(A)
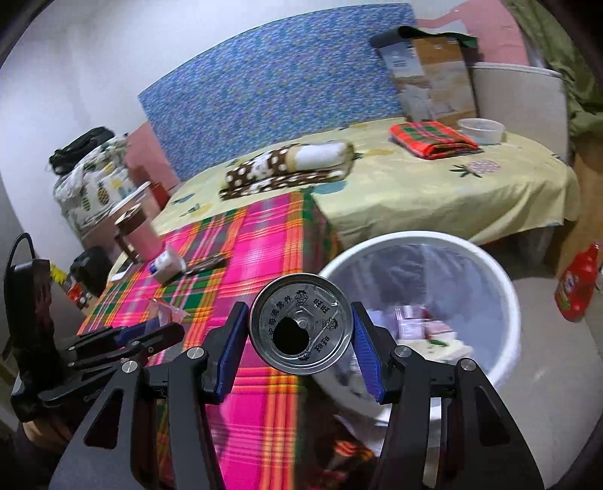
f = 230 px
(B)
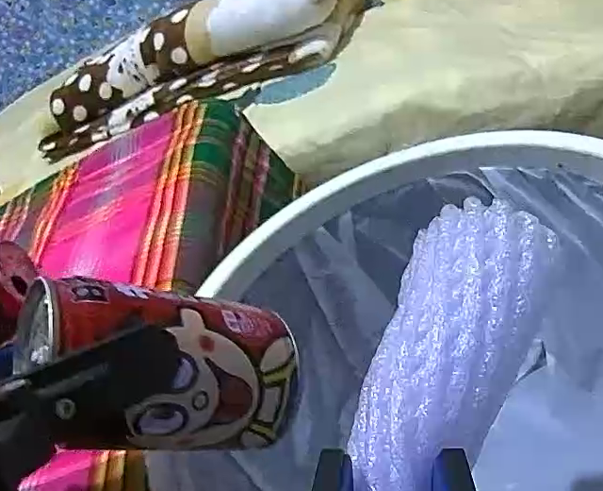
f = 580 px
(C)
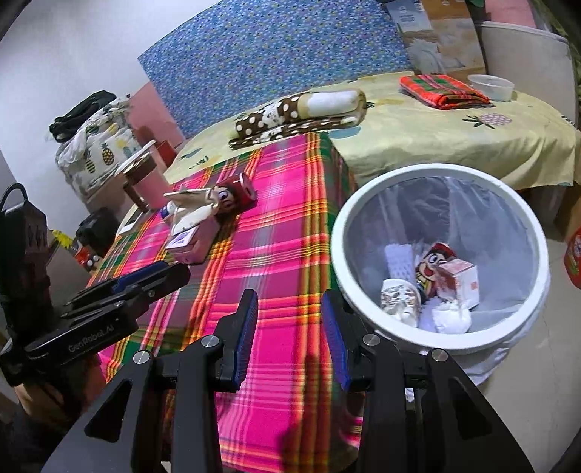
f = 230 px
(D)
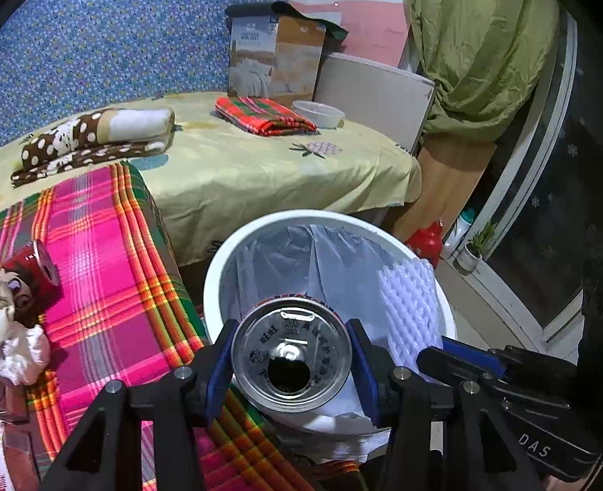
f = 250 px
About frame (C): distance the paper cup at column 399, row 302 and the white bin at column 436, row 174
approximately 17.7 centimetres
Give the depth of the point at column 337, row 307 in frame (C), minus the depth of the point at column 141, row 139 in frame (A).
-122.9 centimetres
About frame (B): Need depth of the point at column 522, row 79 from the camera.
approximately 50.7 centimetres
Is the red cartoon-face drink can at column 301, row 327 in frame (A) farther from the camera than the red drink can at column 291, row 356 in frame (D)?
yep
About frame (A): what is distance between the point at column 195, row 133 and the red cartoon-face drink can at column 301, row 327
approximately 163.5 centimetres
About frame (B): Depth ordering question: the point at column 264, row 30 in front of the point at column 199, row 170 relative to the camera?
nope
